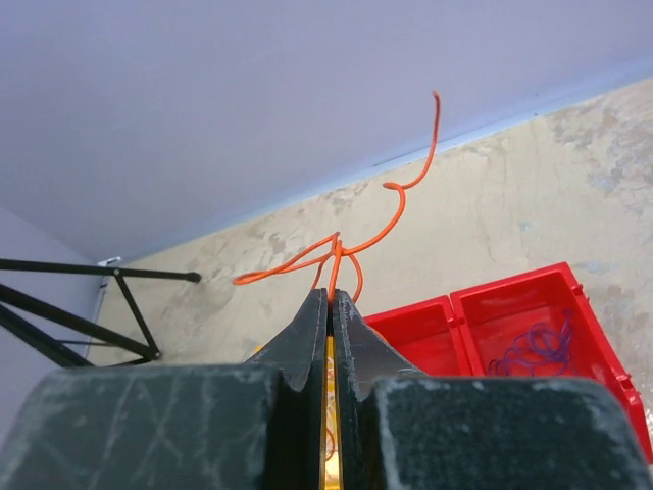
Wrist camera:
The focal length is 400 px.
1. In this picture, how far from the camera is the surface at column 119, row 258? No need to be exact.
33 inches
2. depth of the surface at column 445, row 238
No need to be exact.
22 inches
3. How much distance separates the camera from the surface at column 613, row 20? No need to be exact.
21 inches
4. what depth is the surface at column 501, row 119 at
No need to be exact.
24 inches
